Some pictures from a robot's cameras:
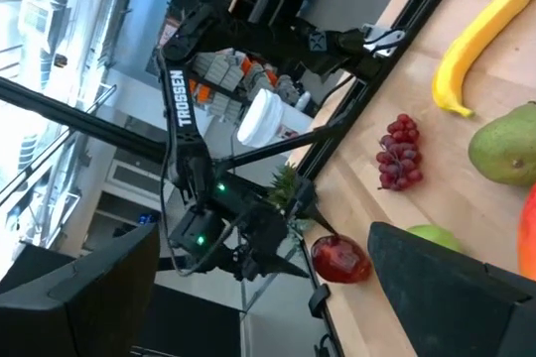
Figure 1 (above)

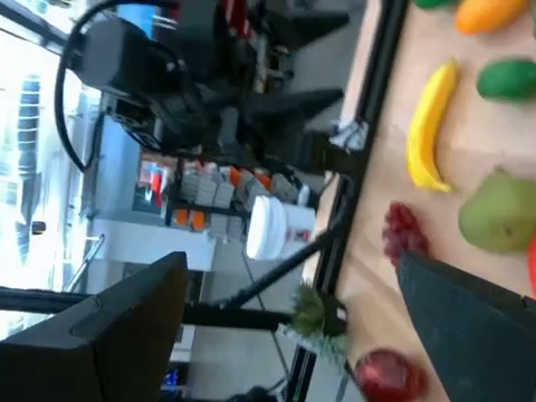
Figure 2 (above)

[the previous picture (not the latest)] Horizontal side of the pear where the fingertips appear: left
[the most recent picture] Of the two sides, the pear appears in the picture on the right.
